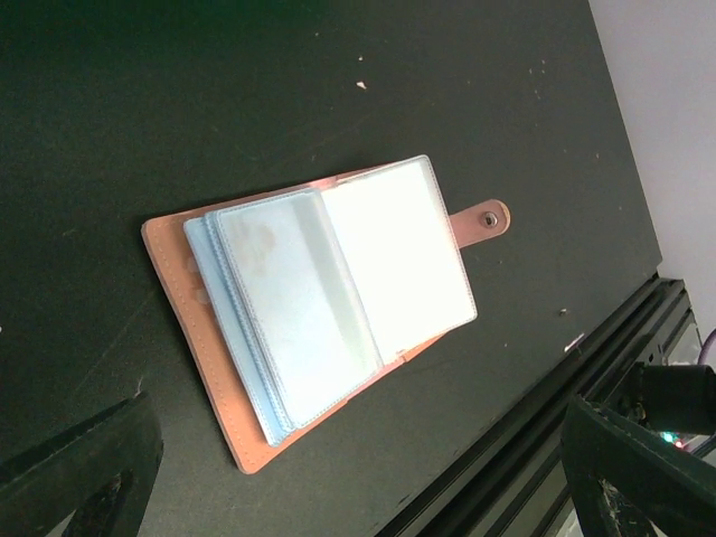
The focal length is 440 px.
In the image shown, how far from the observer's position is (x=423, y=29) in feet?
1.018

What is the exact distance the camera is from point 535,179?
15.18 inches

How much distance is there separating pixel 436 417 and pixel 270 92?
19.6cm

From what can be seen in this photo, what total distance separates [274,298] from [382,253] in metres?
0.071

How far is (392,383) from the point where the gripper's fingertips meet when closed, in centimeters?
14.0

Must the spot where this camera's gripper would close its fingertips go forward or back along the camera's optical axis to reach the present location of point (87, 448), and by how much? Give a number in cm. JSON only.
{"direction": "back", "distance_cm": 2.5}

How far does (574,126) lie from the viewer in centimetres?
46.9

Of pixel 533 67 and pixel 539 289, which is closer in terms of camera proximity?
pixel 539 289

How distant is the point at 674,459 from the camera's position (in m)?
0.066

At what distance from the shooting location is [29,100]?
5.77 inches

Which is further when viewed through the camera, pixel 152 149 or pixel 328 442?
pixel 328 442

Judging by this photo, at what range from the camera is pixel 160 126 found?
0.174 meters

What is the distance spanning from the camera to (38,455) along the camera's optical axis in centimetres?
6.6

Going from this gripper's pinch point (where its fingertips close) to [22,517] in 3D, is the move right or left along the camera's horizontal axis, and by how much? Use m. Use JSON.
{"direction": "left", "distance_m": 0.046}

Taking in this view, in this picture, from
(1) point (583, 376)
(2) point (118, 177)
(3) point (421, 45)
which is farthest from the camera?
(1) point (583, 376)

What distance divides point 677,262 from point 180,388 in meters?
0.724

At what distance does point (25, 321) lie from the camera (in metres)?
0.136

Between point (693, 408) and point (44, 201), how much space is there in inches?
18.86

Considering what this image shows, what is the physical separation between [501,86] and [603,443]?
35.9 centimetres

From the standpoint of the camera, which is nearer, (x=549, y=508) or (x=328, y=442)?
(x=328, y=442)

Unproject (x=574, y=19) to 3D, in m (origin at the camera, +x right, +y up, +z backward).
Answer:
(0.263, 0.308, -0.531)

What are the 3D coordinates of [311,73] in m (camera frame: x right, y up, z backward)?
(-0.025, 0.106, -0.233)

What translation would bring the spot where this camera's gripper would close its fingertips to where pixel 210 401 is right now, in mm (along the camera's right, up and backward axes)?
(-56, -15, -69)

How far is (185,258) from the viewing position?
6.51 inches

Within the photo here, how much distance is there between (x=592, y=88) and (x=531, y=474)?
460 millimetres

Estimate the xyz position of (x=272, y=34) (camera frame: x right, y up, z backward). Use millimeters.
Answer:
(-44, 120, -220)

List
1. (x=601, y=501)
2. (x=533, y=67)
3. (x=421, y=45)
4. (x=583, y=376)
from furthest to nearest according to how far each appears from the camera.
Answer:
(x=533, y=67), (x=583, y=376), (x=421, y=45), (x=601, y=501)
